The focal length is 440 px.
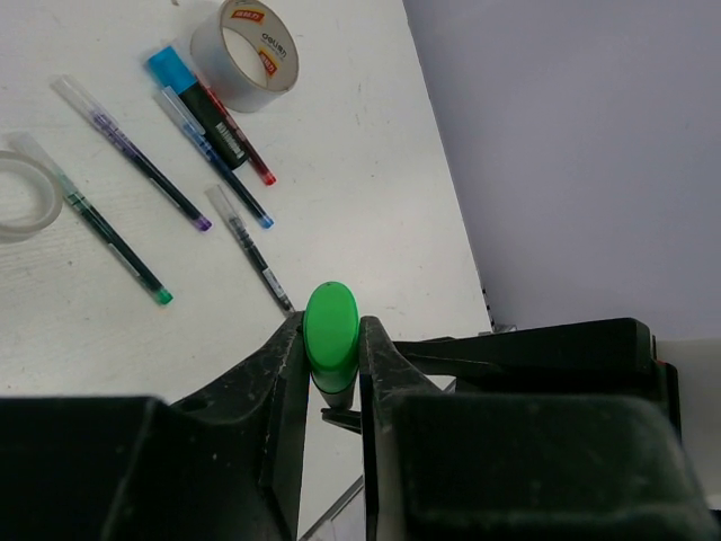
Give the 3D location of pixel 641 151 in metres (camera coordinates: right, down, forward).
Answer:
(0.378, -0.161, 0.571)

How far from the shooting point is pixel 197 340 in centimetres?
35.2

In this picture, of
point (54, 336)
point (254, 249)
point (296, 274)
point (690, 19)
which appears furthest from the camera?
point (690, 19)

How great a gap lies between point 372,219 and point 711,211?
0.426 metres

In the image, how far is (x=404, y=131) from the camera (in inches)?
23.78

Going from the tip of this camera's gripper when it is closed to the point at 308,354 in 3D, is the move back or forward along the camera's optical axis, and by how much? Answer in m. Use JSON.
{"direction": "back", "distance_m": 0.030}

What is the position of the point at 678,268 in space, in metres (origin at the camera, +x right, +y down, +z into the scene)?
(0.439, -0.008, 0.588)

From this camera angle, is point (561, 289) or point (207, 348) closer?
point (207, 348)

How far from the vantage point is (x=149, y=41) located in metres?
0.350

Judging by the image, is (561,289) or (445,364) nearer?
(445,364)

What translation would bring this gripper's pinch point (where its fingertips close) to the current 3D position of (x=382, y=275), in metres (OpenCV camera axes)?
(0.042, -0.016, 0.383)

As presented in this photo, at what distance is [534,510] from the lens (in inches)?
1.15

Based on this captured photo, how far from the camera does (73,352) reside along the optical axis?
0.943ft

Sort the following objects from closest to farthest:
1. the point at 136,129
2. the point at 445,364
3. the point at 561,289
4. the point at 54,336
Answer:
the point at 445,364 → the point at 54,336 → the point at 136,129 → the point at 561,289

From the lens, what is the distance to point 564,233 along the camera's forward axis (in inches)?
26.07

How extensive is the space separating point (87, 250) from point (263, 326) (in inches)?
6.10

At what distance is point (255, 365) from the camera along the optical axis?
0.318 feet

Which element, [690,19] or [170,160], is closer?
[170,160]

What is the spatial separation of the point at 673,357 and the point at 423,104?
54.3 centimetres

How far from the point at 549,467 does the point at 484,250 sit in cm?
74.9

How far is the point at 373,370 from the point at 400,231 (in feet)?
1.594

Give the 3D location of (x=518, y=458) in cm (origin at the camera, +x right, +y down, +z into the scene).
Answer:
(1.2, 1.3, 3.1)

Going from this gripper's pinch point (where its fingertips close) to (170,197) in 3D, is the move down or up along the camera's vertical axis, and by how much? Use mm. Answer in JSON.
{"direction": "up", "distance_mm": 77}

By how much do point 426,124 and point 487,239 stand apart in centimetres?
21.9

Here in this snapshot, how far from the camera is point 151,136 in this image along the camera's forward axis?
34.3 cm

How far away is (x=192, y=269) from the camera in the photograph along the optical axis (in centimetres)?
35.5

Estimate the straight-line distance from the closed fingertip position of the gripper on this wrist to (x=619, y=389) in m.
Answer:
0.114
